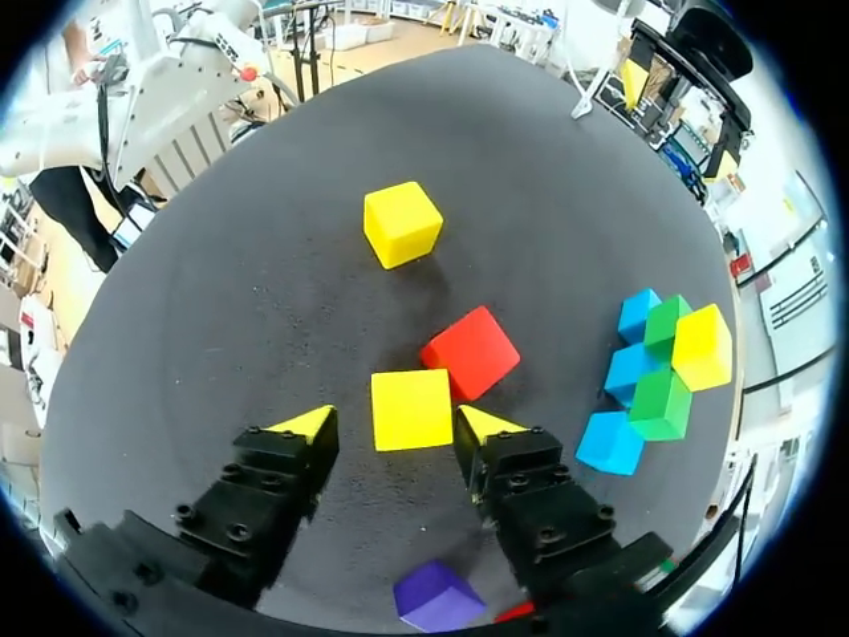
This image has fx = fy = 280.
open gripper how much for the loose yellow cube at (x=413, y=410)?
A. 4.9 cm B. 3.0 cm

B.

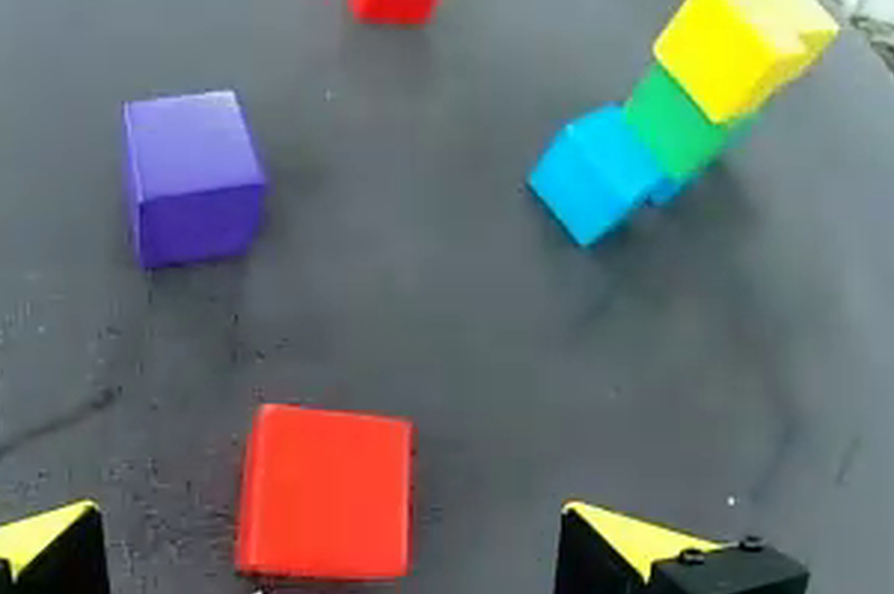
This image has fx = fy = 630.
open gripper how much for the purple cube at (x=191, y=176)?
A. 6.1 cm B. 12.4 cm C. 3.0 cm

C.

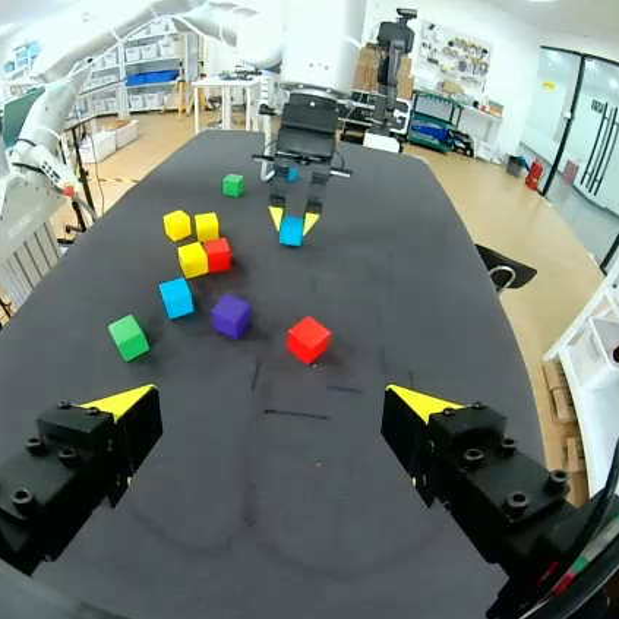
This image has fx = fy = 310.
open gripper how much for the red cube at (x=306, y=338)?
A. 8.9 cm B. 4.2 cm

B.

